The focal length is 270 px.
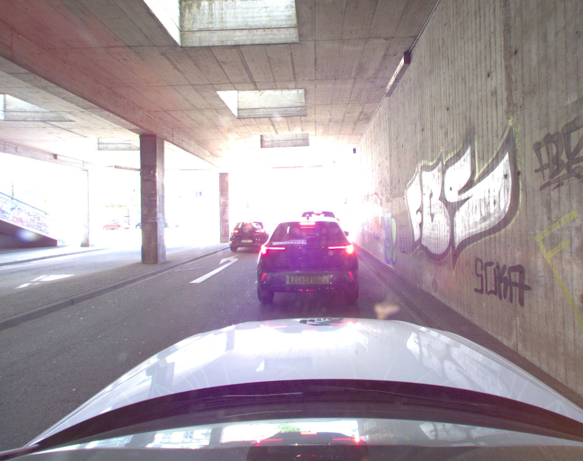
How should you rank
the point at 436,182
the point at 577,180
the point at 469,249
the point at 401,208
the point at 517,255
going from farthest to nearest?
the point at 401,208 → the point at 436,182 → the point at 469,249 → the point at 517,255 → the point at 577,180

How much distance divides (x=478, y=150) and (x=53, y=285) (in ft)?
28.0

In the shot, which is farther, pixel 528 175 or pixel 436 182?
pixel 436 182

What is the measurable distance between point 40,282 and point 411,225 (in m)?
9.06

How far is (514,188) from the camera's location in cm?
254

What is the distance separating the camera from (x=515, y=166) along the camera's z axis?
248 cm

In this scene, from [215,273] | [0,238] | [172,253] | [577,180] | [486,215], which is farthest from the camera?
[0,238]

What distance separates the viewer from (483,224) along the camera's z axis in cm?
309

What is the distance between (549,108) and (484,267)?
1829mm

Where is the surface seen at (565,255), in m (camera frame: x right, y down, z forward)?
(2.28, 0.21, 2.02)

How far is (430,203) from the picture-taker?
15.0 feet

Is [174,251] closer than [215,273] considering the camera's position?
No

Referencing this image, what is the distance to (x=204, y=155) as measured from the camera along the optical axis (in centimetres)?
1264

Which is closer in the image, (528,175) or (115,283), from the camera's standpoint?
(528,175)

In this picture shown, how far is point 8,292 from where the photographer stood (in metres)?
6.56

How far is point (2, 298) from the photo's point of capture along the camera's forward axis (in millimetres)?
5619

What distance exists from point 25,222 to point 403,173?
1868cm

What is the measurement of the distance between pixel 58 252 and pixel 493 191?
1848 centimetres

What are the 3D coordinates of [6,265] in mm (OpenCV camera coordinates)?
(-10951, 1262, 11818)

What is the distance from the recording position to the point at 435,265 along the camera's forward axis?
14.8ft

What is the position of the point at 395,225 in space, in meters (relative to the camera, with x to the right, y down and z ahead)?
(2.76, -0.13, 6.82)

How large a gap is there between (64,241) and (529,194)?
21764 mm

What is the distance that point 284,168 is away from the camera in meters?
17.7
